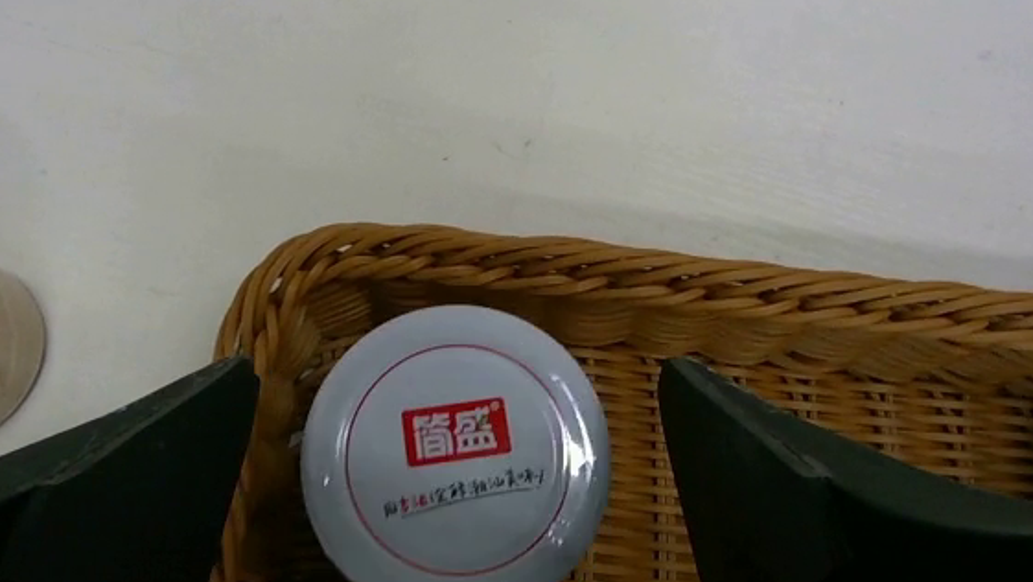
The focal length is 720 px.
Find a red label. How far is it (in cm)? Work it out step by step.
Pixel: (463, 431)
Opposite edges: (406, 439), (506, 425)
Size in the image = √((506 - 406)² + (439 - 425)²) = 101 px
True size ≈ 2.0 cm
Depth = focal length × true size / size in the image = 720 × 2.0 / 101 = 14.3 cm
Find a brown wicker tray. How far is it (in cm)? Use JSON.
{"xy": [951, 376], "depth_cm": 23.4}
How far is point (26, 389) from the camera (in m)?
0.238
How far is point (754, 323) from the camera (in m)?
0.206
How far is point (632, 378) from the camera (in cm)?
24.3
